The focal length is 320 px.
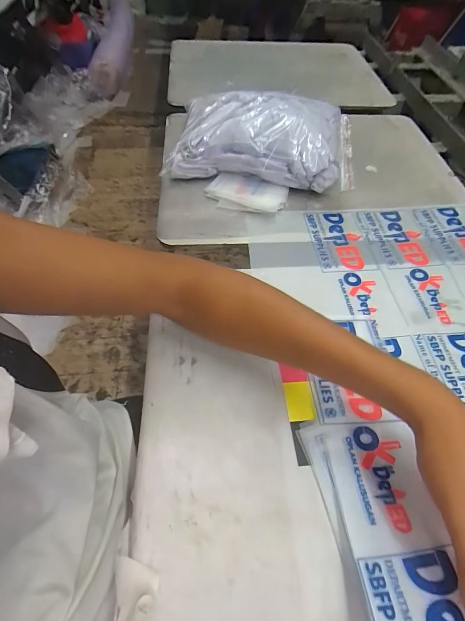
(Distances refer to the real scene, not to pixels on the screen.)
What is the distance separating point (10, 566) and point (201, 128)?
23.79 inches

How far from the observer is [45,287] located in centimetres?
23.3

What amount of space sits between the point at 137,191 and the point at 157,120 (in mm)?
711

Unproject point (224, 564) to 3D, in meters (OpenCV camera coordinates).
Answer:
(-0.006, 0.213, 0.268)

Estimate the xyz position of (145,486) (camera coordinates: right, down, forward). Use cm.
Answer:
(-8.2, 16.5, 29.9)

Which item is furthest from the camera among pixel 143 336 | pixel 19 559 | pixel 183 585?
pixel 143 336

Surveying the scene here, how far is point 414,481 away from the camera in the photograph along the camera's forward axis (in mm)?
288

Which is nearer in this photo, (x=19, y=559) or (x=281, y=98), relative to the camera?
(x=19, y=559)

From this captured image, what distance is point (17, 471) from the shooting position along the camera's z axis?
271 mm

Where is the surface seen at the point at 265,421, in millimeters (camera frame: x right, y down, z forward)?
(35, 115, 329)

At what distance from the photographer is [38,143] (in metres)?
1.589

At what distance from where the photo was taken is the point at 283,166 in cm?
51.3

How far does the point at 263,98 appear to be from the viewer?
0.565 meters

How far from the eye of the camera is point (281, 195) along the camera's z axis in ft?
1.744

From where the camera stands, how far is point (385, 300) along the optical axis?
43.2 cm

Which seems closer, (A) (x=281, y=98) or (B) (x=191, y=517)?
(B) (x=191, y=517)

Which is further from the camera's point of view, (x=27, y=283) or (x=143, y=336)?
(x=143, y=336)

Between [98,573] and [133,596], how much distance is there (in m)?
0.115

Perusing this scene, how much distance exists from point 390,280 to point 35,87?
276.7 cm

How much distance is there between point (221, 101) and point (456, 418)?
23.17 inches

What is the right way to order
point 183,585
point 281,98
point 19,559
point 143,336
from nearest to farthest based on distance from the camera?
point 183,585 → point 19,559 → point 281,98 → point 143,336

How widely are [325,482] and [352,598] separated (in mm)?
82

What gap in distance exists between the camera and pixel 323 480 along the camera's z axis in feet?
0.992
